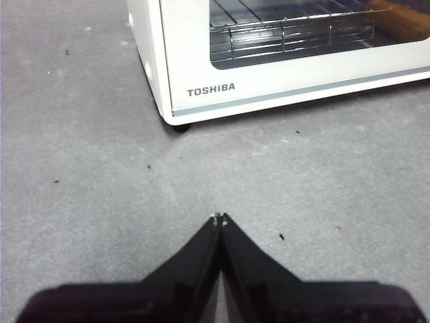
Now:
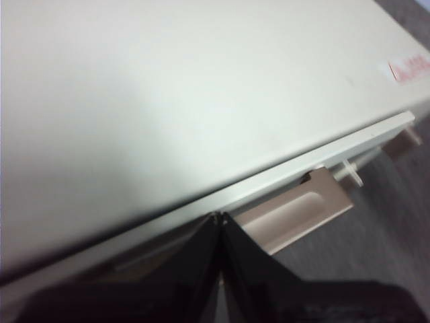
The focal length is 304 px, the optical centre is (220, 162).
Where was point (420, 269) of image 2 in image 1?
out of view
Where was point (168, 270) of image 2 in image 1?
on the gripper
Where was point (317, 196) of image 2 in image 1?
out of view
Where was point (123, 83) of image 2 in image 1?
out of view
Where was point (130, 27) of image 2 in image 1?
out of view
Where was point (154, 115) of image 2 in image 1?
out of view
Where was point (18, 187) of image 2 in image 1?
out of view
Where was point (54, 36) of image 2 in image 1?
out of view
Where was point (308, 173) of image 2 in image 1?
out of view
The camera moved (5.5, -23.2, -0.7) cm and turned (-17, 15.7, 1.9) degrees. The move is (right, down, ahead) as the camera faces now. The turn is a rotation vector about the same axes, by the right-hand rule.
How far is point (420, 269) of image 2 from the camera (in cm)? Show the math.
Match in image 1: out of view, so can't triangulate
Depth: about 34.0 cm
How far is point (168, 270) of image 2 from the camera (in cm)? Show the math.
Match in image 1: it moves with the camera, so can't triangulate
Depth: about 8.5 cm
